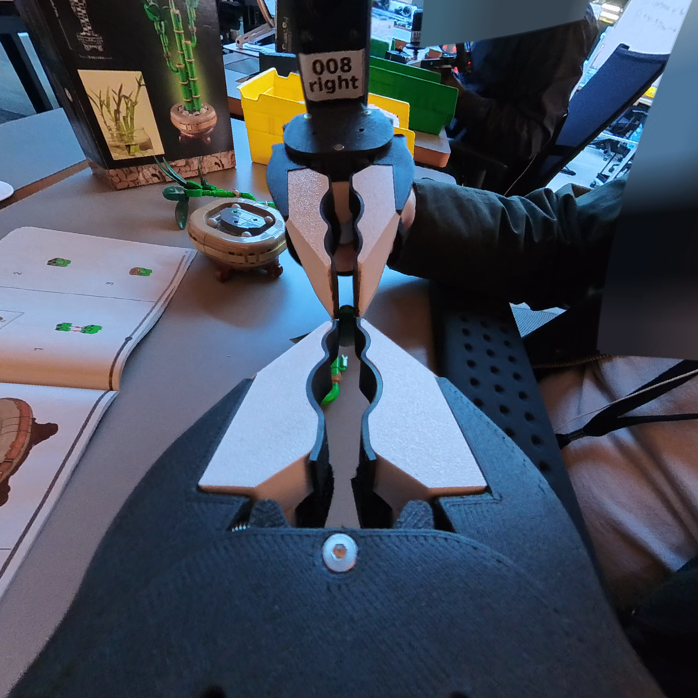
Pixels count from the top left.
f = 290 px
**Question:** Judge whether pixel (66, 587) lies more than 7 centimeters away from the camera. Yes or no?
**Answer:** yes

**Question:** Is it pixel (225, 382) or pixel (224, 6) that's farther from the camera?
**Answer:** pixel (224, 6)

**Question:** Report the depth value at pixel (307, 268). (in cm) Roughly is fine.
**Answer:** about 16 centimeters

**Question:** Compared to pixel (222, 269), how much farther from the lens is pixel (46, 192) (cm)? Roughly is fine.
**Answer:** about 5 centimeters

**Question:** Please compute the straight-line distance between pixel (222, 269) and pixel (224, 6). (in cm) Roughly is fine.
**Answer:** about 517 centimeters

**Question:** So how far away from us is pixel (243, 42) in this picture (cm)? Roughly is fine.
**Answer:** about 107 centimeters

